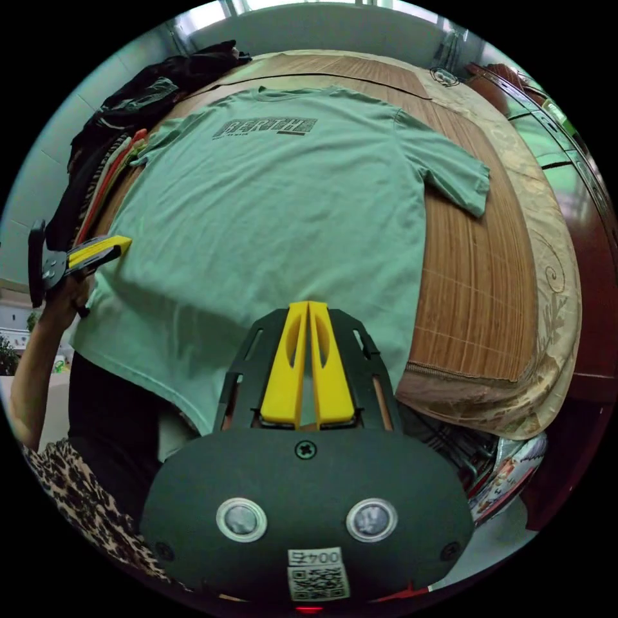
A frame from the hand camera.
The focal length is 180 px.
Query: If I'm looking through this camera, how far away is the spot at pixel (412, 211)? (Unit: cm)
Result: 18.4 cm.
Query: Determine the distance from the spot at pixel (347, 187) to the spot at pixel (171, 288). (Unit: cm)
Result: 26.2 cm.
Query: How far back from the lens is the spot at pixel (416, 374)? (Unit: cm)
Result: 17.3 cm.
Query: what depth is the spot at pixel (229, 347) at
(Unit: cm)
Result: 19.0 cm.
Query: Where along the depth axis is the spot at pixel (467, 252), counting from the camera? (Unit: cm)
Result: 17.9 cm.
